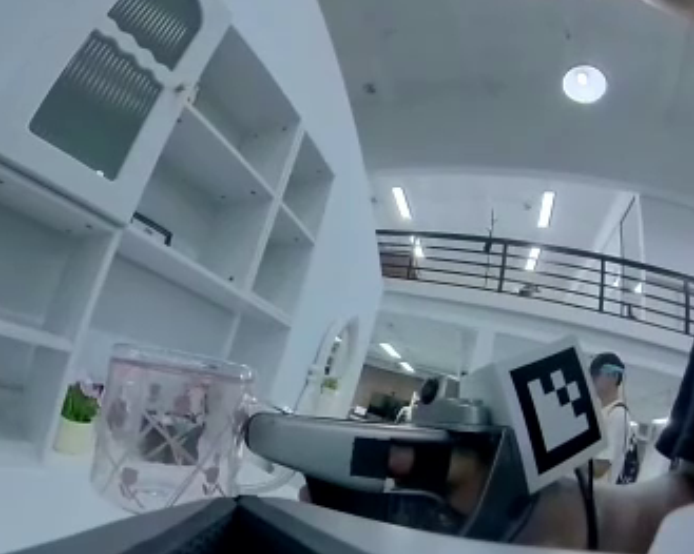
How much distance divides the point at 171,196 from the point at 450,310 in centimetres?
369.5

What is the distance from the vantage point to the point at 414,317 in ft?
13.539

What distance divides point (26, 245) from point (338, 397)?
184.0 centimetres

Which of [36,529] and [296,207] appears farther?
[296,207]

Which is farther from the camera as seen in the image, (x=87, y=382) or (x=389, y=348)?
(x=389, y=348)

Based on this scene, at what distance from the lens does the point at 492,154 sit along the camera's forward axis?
4945mm

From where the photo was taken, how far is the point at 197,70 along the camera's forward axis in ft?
2.015

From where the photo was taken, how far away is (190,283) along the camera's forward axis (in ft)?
2.754

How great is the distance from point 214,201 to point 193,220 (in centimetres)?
10.4

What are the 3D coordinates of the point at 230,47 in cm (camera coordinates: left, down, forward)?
(26.6, -65.3, 77.4)

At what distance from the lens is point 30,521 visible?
0.680ft

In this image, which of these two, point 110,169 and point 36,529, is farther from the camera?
point 110,169

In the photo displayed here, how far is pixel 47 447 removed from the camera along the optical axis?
342mm

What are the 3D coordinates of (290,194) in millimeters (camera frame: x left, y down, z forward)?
(211, -329, 1260)

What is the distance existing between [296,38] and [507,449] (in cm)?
165.0

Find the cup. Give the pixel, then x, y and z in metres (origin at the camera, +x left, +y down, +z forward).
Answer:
[167, 424], at (0.080, 0.069, 0.120)

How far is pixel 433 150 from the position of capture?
5146mm

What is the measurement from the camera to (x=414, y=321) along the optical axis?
425.4cm
